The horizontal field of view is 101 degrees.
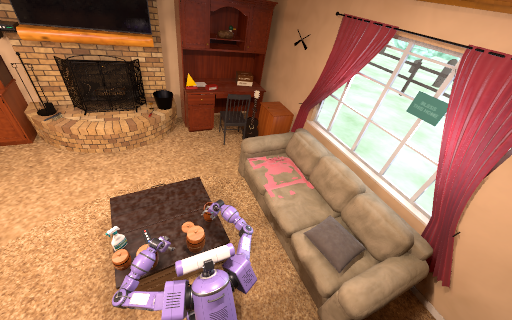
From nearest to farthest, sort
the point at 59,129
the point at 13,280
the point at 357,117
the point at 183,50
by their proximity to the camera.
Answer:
the point at 13,280 → the point at 59,129 → the point at 183,50 → the point at 357,117

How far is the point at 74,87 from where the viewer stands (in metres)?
3.297

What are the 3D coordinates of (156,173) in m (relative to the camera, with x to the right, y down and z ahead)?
(-1.485, 0.201, 3.181)

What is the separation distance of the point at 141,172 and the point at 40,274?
149.3 centimetres

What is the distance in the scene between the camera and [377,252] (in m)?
2.066

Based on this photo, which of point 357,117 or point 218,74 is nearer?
point 218,74

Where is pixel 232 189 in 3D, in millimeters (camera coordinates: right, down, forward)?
(-350, 440, 3175)

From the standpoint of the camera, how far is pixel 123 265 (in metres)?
1.657

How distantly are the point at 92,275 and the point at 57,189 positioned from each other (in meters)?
1.371

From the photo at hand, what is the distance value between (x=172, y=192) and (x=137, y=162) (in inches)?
52.06

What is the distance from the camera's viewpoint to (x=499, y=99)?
1.532m

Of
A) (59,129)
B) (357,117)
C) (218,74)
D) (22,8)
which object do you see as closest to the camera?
(22,8)

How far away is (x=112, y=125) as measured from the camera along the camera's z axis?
3.181 m

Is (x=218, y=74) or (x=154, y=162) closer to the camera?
(x=154, y=162)

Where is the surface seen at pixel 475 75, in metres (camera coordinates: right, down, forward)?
(1.678, -0.646, 1.629)

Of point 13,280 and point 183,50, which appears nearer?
point 13,280

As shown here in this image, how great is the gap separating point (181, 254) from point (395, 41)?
45.903 ft

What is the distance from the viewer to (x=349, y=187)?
232.8 centimetres

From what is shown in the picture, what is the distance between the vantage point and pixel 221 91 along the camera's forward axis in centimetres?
381.9

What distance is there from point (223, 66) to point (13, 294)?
13.416ft

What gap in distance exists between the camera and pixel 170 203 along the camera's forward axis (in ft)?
7.425

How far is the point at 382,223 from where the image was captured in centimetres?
203.3

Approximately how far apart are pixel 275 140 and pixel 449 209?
2.032m
